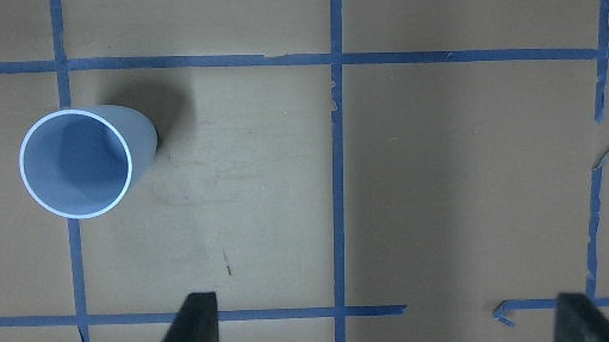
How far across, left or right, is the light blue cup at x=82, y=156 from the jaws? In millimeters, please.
233mm to the left
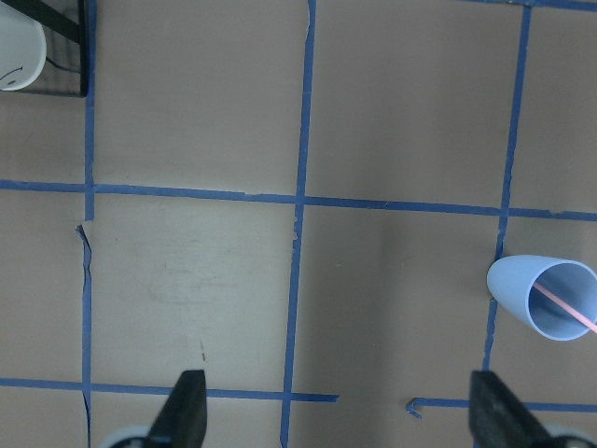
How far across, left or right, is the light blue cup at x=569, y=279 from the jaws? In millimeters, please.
267mm to the right
